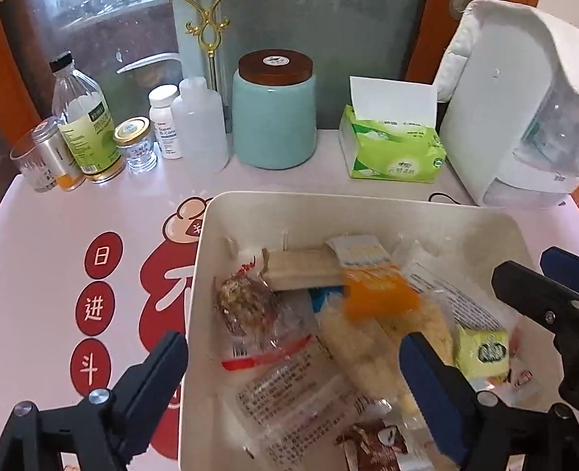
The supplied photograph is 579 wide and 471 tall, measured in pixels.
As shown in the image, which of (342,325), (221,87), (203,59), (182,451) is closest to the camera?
(182,451)

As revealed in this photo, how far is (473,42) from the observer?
0.28m

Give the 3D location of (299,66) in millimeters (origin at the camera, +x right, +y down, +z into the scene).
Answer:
(12, -194, 306)

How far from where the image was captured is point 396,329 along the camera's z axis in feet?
0.69

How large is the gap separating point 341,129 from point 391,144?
95 millimetres

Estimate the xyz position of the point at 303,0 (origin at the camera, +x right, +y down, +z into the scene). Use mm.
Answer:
(18, -310, 306)

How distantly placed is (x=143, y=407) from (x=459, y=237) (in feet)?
1.07

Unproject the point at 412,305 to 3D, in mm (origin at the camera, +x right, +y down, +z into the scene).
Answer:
(94, 52, 211)

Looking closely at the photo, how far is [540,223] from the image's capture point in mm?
377

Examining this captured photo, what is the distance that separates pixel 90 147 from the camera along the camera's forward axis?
31.8 cm

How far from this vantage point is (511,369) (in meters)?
0.20

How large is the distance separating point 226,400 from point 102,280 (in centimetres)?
19.8

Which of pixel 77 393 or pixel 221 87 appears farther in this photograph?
pixel 221 87

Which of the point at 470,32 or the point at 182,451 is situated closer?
the point at 182,451

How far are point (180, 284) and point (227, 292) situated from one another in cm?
8.5

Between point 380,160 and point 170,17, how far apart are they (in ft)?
1.09

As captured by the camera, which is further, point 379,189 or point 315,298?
point 379,189

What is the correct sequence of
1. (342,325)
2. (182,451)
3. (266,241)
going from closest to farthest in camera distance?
(182,451)
(342,325)
(266,241)

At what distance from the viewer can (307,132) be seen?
1.182ft

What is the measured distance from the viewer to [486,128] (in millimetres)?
307

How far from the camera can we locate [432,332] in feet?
0.67

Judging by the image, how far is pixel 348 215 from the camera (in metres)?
0.27

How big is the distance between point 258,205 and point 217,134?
0.15 m
